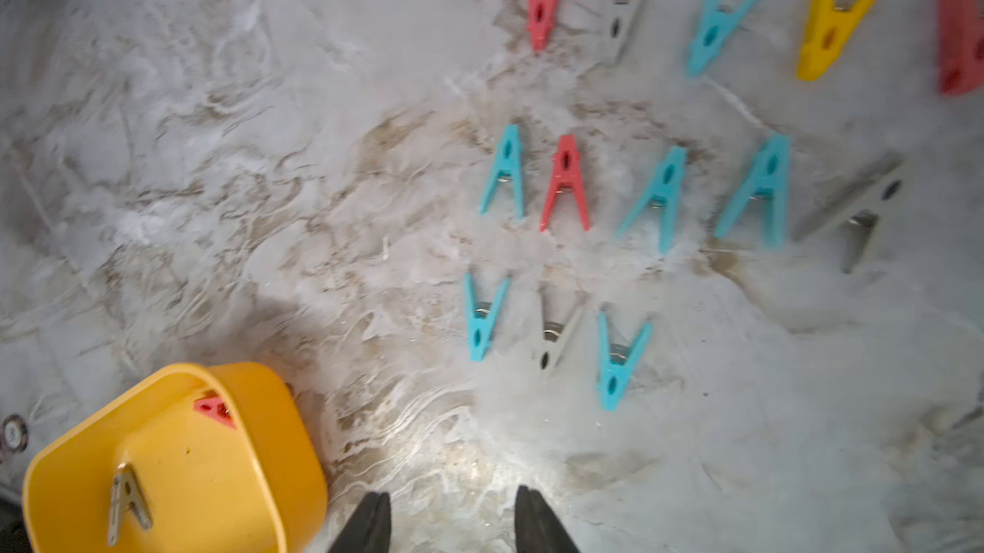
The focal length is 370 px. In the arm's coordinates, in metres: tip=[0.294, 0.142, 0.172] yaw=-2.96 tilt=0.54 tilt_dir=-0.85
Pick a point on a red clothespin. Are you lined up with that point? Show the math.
Red clothespin: at (568, 159)
Going straight down, the gripper lands at: (526, 380)
Error right in the image ≈ 0.026 m
Error up in the image ≈ 0.131 m
Image right, in the arm's axes = (cos(yaw), sin(yaw)) = (cos(-2.96), sin(-2.96)) = (-0.984, -0.181)
Image up, in the arm's axes = (-sin(yaw), cos(yaw)) = (0.181, -0.984)
Move = error right * image right + error up * image up = 0.026 * (-0.984, -0.181) + 0.131 * (0.181, -0.984) = (-0.002, -0.134) m
New position = tip + move = (0.294, 0.142) + (-0.002, -0.134) = (0.292, 0.008) m
Length of the move = sqrt((-0.002)^2 + (-0.134)^2) = 0.134 m
Lined up (within 0.02 m)? 0.134 >= 0.02, so no
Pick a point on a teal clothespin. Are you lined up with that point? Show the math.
Teal clothespin: at (662, 190)
Going straight down, the gripper lands at: (526, 380)
Error right in the image ≈ 0.078 m
Error up in the image ≈ 0.109 m
Image right, in the arm's axes = (cos(yaw), sin(yaw)) = (cos(-2.96), sin(-2.96)) = (-0.984, -0.181)
Image up, in the arm's axes = (-sin(yaw), cos(yaw)) = (0.181, -0.984)
Move = error right * image right + error up * image up = 0.078 * (-0.984, -0.181) + 0.109 * (0.181, -0.984) = (-0.057, -0.121) m
New position = tip + move = (0.294, 0.142) + (-0.057, -0.121) = (0.237, 0.021) m
Length of the move = sqrt((-0.057)^2 + (-0.121)^2) = 0.134 m
Lined up (within 0.02 m)? 0.134 >= 0.02, so no
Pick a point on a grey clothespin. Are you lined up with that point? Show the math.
Grey clothespin: at (873, 202)
Going straight down, the gripper lands at: (526, 380)
Error right in the image ≈ 0.173 m
Error up in the image ≈ 0.097 m
Image right, in the arm's axes = (cos(yaw), sin(yaw)) = (cos(-2.96), sin(-2.96)) = (-0.984, -0.181)
Image up, in the arm's axes = (-sin(yaw), cos(yaw)) = (0.181, -0.984)
Move = error right * image right + error up * image up = 0.173 * (-0.984, -0.181) + 0.097 * (0.181, -0.984) = (-0.153, -0.127) m
New position = tip + move = (0.294, 0.142) + (-0.153, -0.127) = (0.141, 0.015) m
Length of the move = sqrt((-0.153)^2 + (-0.127)^2) = 0.199 m
Lined up (within 0.02 m)? 0.199 >= 0.02, so no
